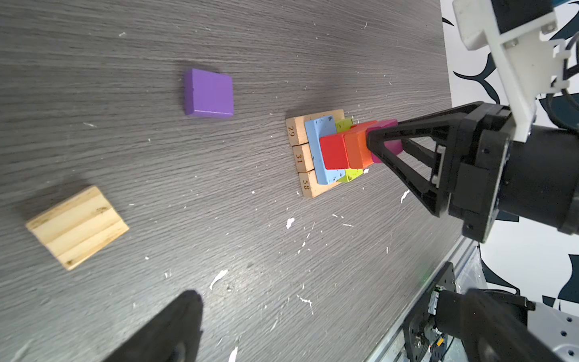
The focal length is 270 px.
How far does the point at (549,342) sit from the point at (362,90) in m?
0.370 m
How far does the point at (316,29) sit from the point at (358,291) in m?
0.294 m
How far does the point at (89,112) sit from the point at (270,222) in m?
0.146 m
